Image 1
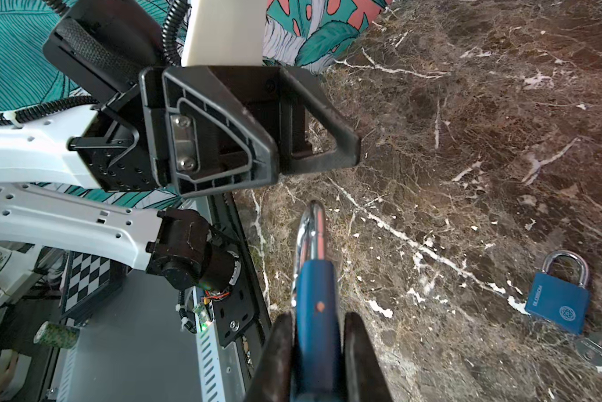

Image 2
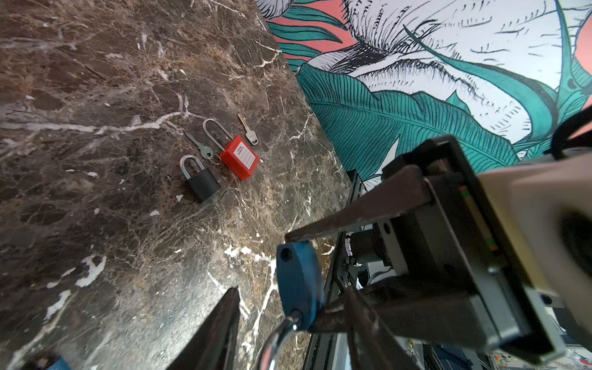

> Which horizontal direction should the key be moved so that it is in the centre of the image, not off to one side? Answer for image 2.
Right
